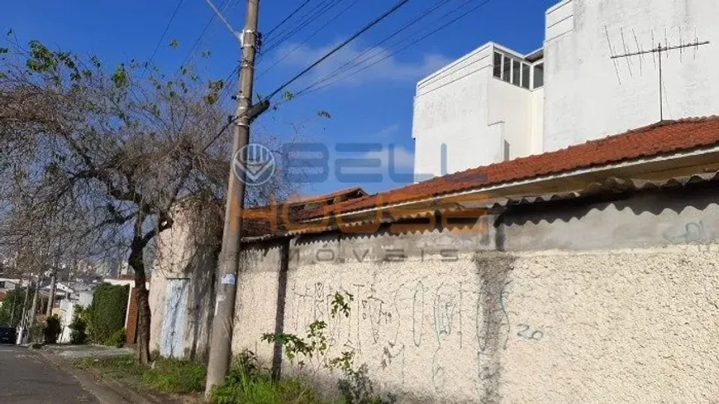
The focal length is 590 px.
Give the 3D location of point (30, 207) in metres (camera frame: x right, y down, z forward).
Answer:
(-5.90, 0.10, 10.60)

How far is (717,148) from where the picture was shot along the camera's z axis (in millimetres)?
4328

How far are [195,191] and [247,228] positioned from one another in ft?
4.11

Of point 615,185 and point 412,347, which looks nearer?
point 615,185

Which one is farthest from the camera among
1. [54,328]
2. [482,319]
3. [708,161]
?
[54,328]

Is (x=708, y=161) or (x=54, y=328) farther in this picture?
(x=54, y=328)

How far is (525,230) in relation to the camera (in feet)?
17.8

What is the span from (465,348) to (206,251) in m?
8.25

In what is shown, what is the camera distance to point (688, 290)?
4105 millimetres

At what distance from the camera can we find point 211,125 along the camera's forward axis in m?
11.8

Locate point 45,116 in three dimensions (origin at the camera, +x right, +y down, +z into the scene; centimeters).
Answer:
(-557, -152, 1048)

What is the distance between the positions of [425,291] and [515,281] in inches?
49.2

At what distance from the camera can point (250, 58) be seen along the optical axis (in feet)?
30.1

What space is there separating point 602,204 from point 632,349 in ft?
3.83

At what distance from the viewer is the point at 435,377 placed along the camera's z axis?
6.03 meters

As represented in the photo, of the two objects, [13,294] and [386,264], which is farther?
[13,294]

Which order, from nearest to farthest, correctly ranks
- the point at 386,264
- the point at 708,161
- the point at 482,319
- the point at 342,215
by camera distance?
1. the point at 708,161
2. the point at 482,319
3. the point at 386,264
4. the point at 342,215

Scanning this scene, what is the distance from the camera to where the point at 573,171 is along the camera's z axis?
5551mm

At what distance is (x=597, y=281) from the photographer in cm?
468

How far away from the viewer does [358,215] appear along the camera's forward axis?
8.23 meters

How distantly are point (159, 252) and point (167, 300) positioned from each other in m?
2.98

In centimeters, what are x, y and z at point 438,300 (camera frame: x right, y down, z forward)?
(82, 102, 616)

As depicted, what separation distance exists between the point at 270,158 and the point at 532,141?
404 inches
